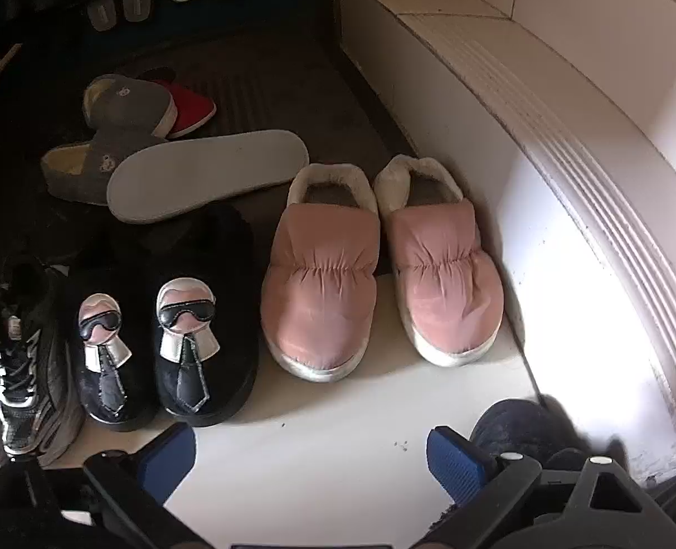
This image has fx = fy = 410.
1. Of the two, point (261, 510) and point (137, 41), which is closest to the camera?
point (261, 510)
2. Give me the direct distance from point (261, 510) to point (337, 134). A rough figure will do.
51 centimetres
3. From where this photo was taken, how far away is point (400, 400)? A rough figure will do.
39 centimetres
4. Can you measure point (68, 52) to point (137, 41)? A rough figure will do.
19 centimetres
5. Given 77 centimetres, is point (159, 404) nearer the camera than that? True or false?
true
